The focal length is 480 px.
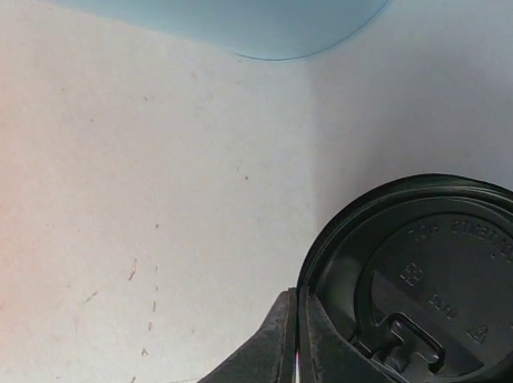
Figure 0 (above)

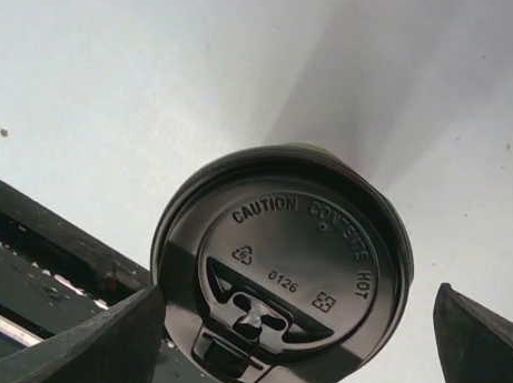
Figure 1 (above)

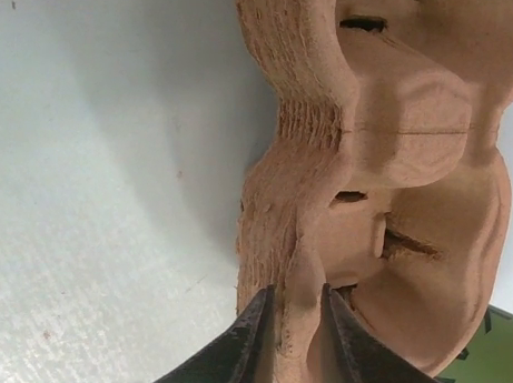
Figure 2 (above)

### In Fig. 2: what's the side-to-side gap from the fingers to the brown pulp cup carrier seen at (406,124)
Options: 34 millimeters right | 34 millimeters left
34 millimeters right

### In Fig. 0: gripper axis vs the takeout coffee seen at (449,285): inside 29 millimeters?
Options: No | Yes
No

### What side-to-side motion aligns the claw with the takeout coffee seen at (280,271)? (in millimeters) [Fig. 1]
5 millimeters left

